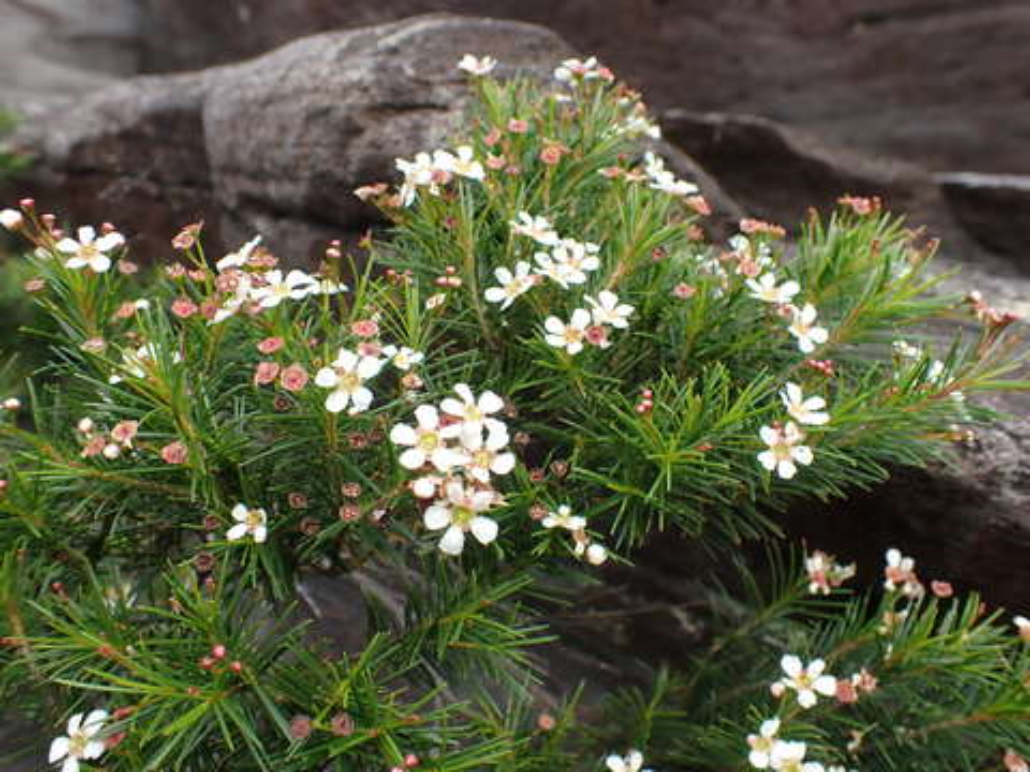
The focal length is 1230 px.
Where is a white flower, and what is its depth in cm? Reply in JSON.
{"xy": [462, 517], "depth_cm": 23.2}
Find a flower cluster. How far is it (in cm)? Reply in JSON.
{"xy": [458, 464], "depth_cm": 22.4}
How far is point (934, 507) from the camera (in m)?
0.347
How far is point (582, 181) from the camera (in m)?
0.316
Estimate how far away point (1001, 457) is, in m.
0.332
